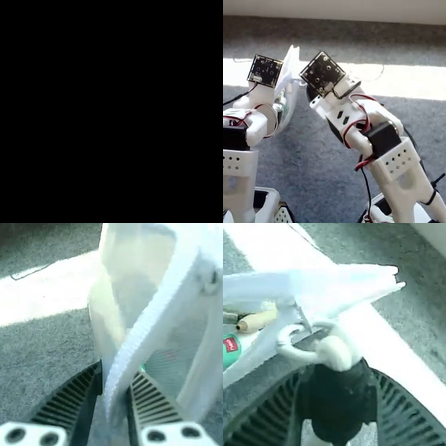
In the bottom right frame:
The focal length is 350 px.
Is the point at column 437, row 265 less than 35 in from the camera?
yes
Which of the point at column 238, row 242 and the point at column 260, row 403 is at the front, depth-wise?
The point at column 260, row 403 is nearer the lens.
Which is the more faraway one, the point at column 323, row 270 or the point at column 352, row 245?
The point at column 352, row 245 lies farther out.
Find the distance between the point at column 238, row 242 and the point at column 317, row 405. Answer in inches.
Looks like 12.2 in.
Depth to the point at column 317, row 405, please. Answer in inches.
4.7 in from the camera.
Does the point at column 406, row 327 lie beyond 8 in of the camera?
yes
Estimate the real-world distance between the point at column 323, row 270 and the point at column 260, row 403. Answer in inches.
approx 2.2 in
